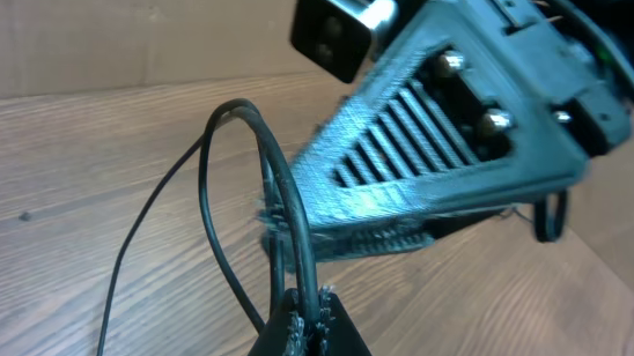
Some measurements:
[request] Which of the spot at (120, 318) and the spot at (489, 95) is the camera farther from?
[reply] the spot at (120, 318)
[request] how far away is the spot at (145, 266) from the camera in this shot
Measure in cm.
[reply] around 39.1 cm
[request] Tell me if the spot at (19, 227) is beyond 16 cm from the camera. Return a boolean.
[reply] true
